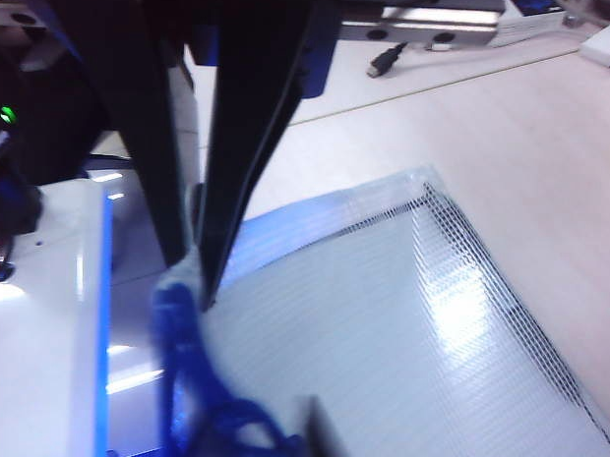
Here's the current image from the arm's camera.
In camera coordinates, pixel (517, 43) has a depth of 21 inches.
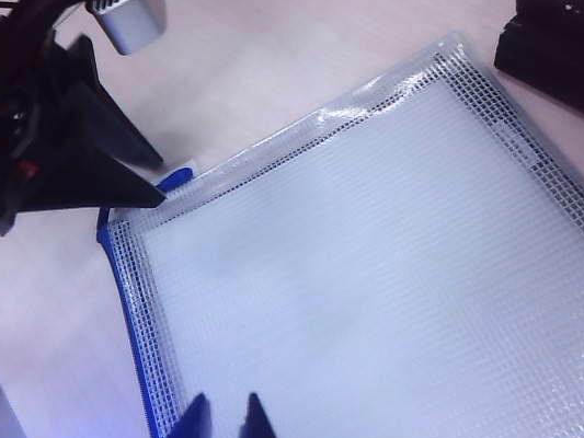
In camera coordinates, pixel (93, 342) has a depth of 11 inches.
